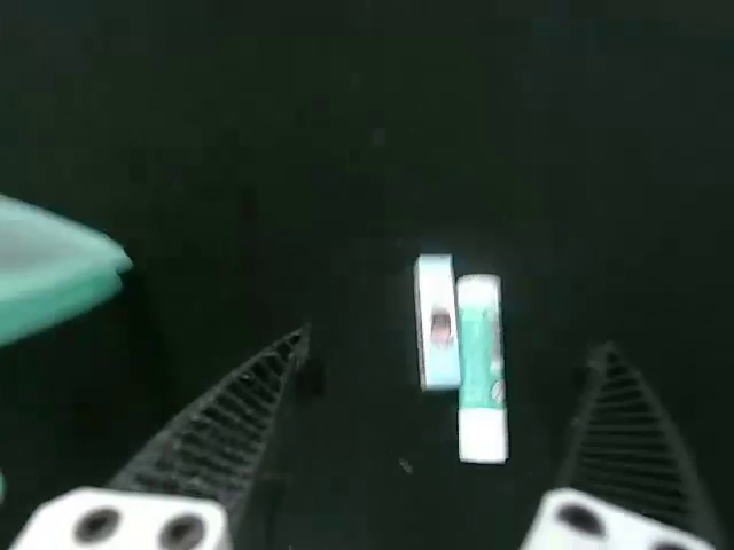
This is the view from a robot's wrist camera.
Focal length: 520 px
For the log: distance between pixel column 109, row 152 and pixel column 164, row 528, in meters? Digits only. 0.250
Find the distance between pixel column 383, row 337 and the camera. Measure in meters. Digits only. 0.253
Between pixel column 164, row 528 and pixel column 108, row 42, what's closest to the camera? pixel column 164, row 528
From the camera, how far is pixel column 45, row 366, in meters? Digits only. 0.245
What depth would a depth sensor at the camera report for pixel column 669, row 329, in meters? Digits only. 0.254
